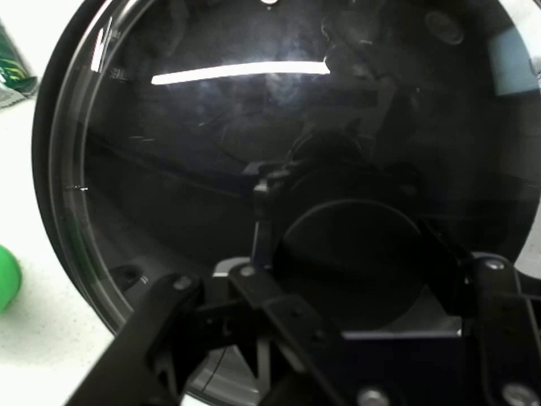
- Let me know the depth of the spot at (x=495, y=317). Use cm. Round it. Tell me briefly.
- The spot at (x=495, y=317) sits 9 cm from the camera.
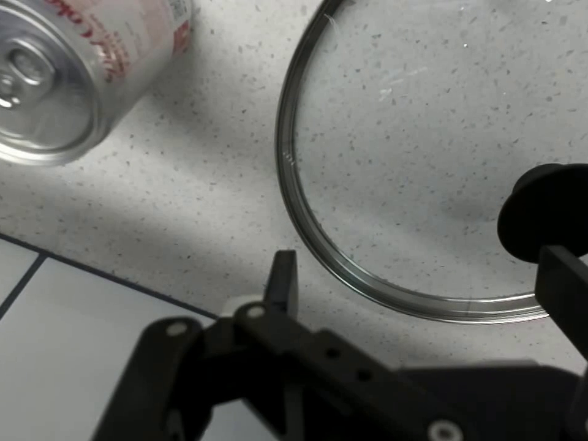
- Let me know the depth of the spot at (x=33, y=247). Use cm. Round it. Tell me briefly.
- The spot at (x=33, y=247) sits 33 cm from the camera.
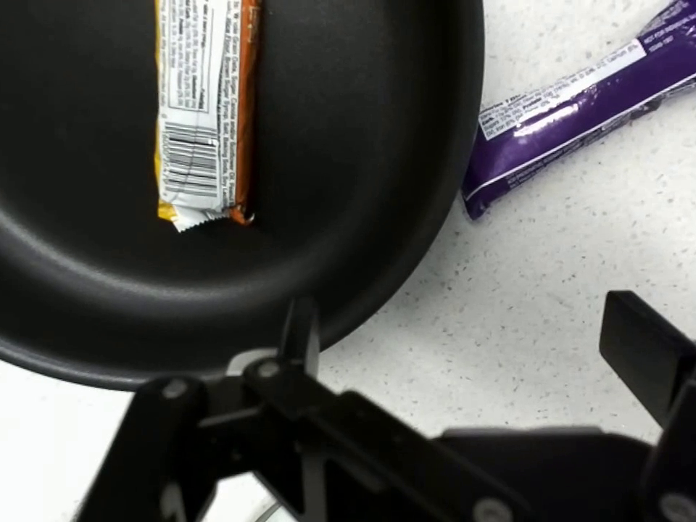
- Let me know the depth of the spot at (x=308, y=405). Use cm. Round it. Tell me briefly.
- The spot at (x=308, y=405) sits 10 cm from the camera.
